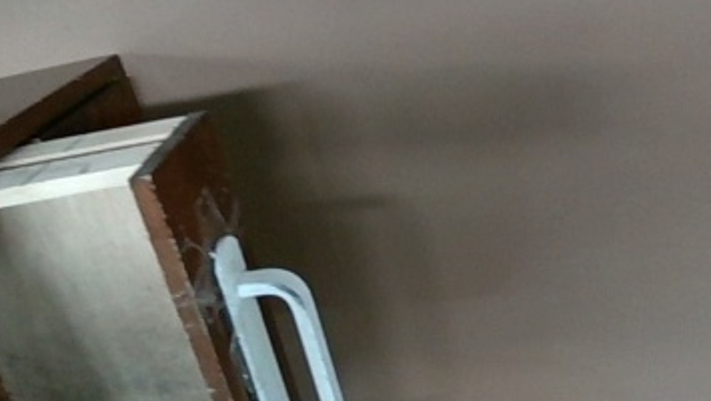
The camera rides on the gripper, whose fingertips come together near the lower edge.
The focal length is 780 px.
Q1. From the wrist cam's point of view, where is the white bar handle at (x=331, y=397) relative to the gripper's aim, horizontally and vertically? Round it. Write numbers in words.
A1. four centimetres left, twelve centimetres down

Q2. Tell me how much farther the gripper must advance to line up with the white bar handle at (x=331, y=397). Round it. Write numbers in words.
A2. twenty-one centimetres

